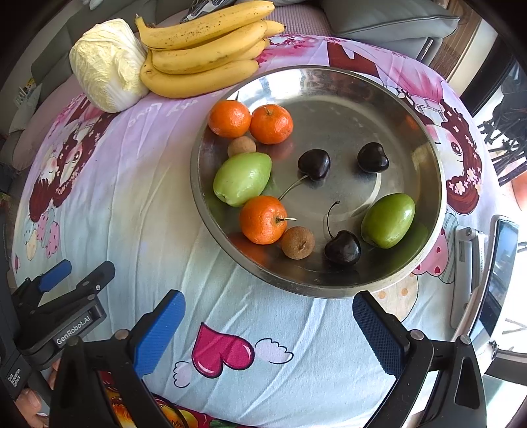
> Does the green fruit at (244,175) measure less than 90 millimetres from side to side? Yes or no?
Yes.
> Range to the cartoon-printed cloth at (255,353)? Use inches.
5.7 inches.
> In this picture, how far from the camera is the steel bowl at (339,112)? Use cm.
18.8 centimetres.
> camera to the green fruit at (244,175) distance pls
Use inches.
5.8 inches.
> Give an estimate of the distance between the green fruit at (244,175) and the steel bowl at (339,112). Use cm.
14.2 centimetres.
